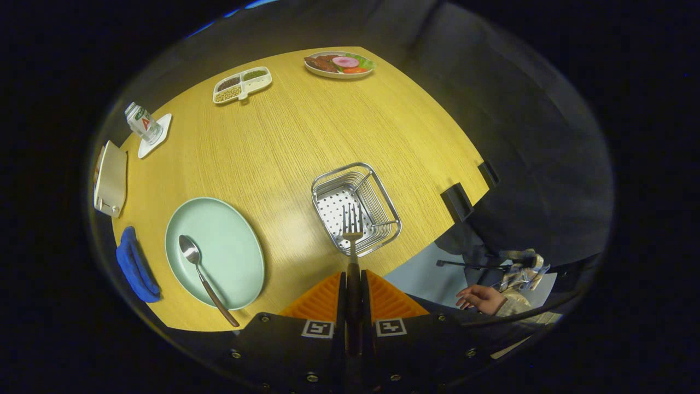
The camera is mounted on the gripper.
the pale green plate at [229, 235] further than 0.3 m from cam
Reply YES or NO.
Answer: NO
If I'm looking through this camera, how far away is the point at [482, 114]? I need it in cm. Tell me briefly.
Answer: The point at [482, 114] appears at a camera distance of 32.2 cm.
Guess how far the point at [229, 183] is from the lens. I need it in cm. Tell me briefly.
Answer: From the viewpoint of this photo, the point at [229, 183] is 24.6 cm away.
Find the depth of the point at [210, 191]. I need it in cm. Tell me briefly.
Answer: Along the camera's viewing axis, the point at [210, 191] is 23.1 cm out.
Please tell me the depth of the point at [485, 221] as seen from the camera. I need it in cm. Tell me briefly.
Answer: Seen from the camera, the point at [485, 221] lies at a depth of 87.7 cm.
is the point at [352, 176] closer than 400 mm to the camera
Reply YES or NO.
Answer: YES
